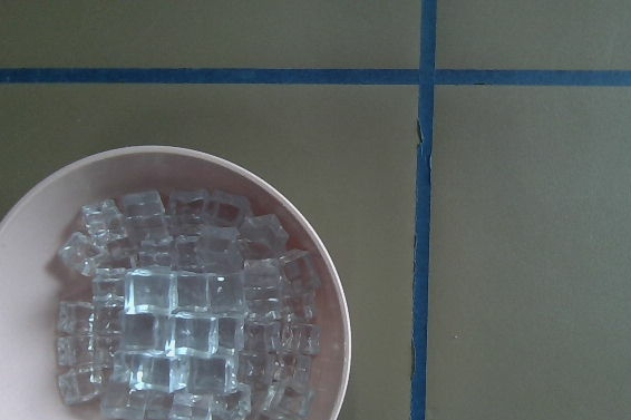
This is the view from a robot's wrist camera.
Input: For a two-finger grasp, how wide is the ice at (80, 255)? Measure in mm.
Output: About 22 mm
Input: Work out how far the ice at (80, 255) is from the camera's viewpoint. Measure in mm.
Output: About 308 mm
